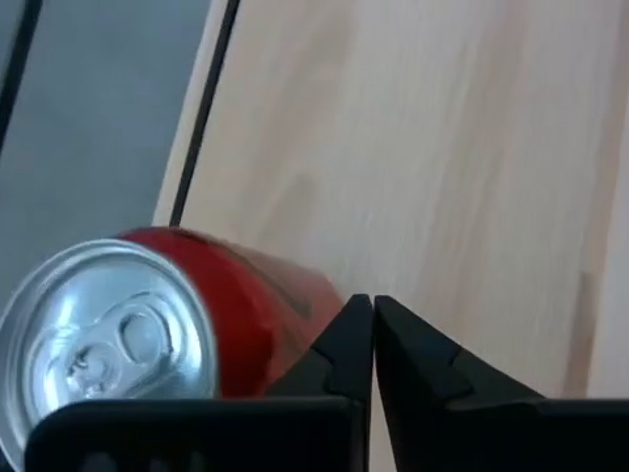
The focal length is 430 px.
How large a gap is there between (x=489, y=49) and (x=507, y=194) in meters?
0.072

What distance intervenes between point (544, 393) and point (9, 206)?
161.0 cm

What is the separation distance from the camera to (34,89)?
1.428m

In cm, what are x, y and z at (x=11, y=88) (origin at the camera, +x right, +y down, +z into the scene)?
(-101.6, -49.4, 145.5)

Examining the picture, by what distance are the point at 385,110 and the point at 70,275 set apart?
6.20 inches

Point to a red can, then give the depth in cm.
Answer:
(171, 342), 9.2 cm

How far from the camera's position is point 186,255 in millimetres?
100

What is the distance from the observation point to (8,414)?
0.312ft

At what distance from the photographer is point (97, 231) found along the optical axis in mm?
1263

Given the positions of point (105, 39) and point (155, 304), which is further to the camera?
point (105, 39)

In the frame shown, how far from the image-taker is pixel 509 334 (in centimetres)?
17.4

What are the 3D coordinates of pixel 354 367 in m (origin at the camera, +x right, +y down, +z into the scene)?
(0.006, 0.021, 0.067)

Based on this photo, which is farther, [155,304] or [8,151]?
[8,151]

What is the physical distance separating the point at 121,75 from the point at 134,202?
426 millimetres

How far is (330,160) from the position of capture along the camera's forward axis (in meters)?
0.209

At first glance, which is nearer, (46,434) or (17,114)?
(46,434)

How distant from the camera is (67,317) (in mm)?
99

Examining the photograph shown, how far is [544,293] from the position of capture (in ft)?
0.571
